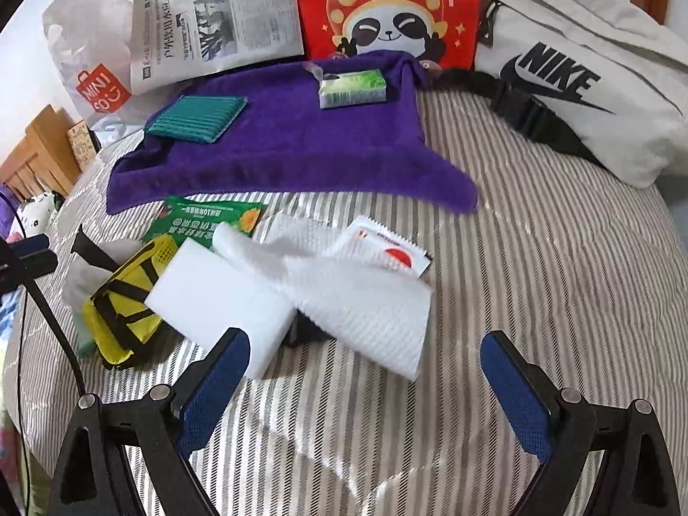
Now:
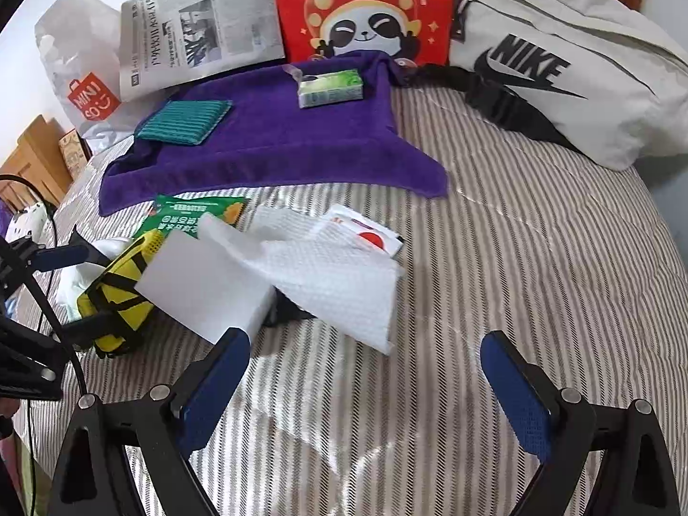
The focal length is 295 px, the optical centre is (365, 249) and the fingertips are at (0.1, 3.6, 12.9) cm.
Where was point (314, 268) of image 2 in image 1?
[338, 288]
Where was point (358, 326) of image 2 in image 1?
[386, 353]
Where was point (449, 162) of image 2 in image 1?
[476, 174]
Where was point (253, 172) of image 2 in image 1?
[270, 175]
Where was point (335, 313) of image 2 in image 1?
[361, 338]
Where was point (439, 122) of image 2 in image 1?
[465, 130]
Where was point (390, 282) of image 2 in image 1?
[418, 306]
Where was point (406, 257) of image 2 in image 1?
[434, 277]
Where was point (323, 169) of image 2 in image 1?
[345, 175]
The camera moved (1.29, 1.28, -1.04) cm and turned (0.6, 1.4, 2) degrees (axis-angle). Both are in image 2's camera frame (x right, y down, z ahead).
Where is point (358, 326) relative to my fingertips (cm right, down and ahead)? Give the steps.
Match in image 1: (386, 353)
Lens distortion: too large to triangulate
Depth ≈ 14.4 cm
Right of the camera = (x - centre x) × depth / focal length = (358 - 365) × 14.4 / 295 = -0.3 cm
Down from the camera = (y - centre y) × depth / focal length = (326 - 249) × 14.4 / 295 = 3.8 cm
From the fingertips = (right, down, depth) - fingertips = (-0.3, 3.8, 14.4) - (0.1, 3.6, 12.9) = (-0.4, 0.2, 1.5) cm
Between the fingers? maybe
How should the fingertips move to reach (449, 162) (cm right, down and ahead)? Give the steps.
Match in image 1: (476, 174)
Lens distortion: too large to triangulate
Depth ≈ 25.4 cm
Right of the camera ≈ 7.7 cm
Down from the camera ≈ -8.0 cm
From the fingertips = (right, down, depth) - fingertips = (7.7, -8.0, 25.4) - (0.1, 3.6, 12.9) = (7.6, -11.6, 12.5) cm
Between the fingers? no
